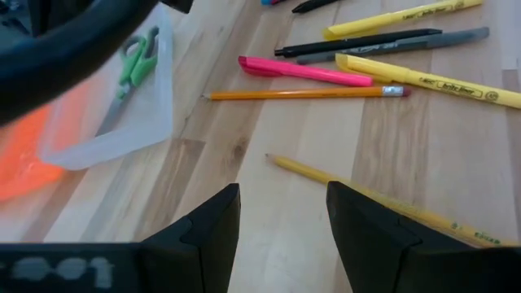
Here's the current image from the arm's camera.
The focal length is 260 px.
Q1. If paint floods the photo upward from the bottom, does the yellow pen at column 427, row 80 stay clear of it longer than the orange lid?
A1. yes

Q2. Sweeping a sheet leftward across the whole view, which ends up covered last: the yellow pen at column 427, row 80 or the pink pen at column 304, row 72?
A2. the pink pen

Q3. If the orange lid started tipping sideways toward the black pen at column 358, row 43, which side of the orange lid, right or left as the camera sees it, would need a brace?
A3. right

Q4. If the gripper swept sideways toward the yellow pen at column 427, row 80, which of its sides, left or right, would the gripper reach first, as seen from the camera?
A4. left

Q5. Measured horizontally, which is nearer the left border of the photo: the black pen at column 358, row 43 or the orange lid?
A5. the orange lid

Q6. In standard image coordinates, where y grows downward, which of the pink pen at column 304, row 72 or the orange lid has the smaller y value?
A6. the pink pen

